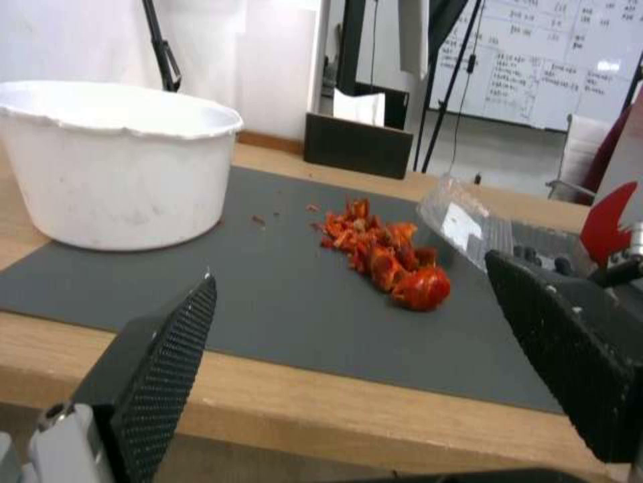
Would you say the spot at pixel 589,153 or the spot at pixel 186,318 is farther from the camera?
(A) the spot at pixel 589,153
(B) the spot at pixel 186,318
A
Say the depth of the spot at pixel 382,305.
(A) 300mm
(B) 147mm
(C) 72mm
A
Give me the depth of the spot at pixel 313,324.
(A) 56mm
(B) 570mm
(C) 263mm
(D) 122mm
C
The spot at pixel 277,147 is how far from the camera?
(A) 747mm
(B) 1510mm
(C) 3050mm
A
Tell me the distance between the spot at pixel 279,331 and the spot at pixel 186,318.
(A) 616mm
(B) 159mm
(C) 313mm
B
